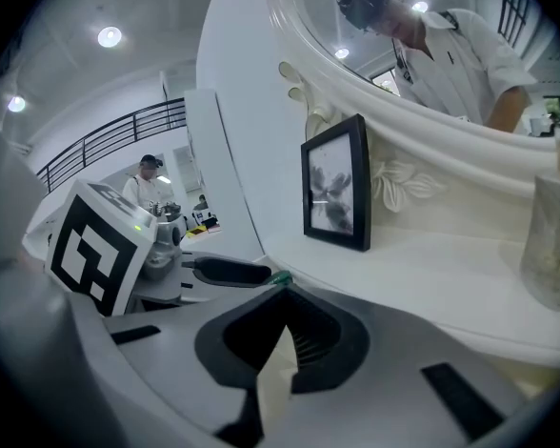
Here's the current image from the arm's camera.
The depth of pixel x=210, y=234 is 110.6 centimeters.
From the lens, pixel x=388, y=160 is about 13.9 centimeters away.
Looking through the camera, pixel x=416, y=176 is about 11.6 centimeters away.
